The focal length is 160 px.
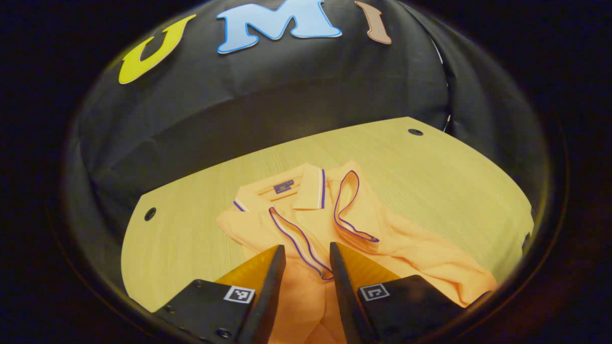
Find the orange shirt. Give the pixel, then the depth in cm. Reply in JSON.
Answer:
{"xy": [366, 236], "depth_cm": 16.5}

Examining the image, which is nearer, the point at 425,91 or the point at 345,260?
the point at 345,260

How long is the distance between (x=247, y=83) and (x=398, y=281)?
0.523 metres

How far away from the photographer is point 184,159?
0.425 metres

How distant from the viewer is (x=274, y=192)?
30.6cm

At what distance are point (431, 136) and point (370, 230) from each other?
46.8cm

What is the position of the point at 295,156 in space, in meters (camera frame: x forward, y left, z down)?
(0.427, 0.028, -0.048)

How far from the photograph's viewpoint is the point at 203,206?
0.305 m

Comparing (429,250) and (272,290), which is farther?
(429,250)

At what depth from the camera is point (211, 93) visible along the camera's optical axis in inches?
13.95

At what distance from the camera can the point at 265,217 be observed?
0.235 m

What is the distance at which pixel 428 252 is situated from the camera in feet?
0.454

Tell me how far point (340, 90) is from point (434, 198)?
0.454 meters

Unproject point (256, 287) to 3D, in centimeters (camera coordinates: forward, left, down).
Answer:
(6.8, 2.9, 7.7)

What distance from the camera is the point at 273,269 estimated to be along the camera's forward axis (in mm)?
95

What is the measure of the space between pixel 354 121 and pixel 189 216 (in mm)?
609

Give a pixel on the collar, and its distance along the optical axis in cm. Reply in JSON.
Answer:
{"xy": [305, 188], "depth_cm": 29.5}

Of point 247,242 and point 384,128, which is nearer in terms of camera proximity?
point 247,242

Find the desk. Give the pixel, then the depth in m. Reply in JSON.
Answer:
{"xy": [184, 236], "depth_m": 0.231}

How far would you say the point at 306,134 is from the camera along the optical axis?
1.708ft
